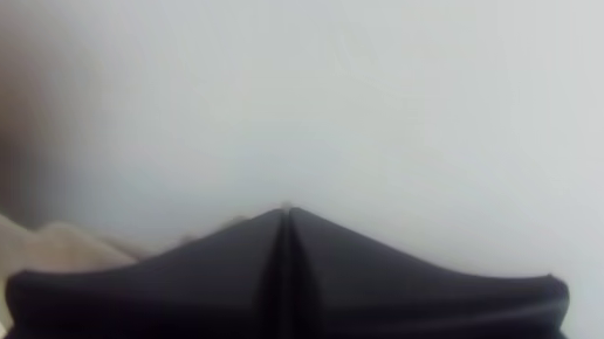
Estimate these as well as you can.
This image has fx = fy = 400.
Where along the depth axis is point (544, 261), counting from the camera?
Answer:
~12.6 inches
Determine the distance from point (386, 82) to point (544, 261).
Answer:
~9.3 inches
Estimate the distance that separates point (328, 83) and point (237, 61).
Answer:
~2.4 inches
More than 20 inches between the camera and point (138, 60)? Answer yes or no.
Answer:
no
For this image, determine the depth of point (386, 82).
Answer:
~9.7 inches
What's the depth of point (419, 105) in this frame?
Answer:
~9.9 inches
